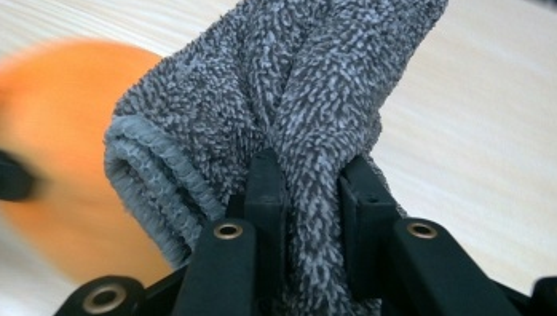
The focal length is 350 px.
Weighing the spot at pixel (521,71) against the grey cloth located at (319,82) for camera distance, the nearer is the grey cloth located at (319,82).
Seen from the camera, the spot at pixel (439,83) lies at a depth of 32 centimeters.
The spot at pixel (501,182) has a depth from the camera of 28 centimeters.
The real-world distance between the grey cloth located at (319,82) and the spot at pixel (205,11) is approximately 27 centimeters.
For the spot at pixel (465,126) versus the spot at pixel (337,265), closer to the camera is the spot at pixel (337,265).
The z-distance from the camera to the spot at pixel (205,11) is 32 centimeters.
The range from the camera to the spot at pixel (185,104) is 9 centimeters.
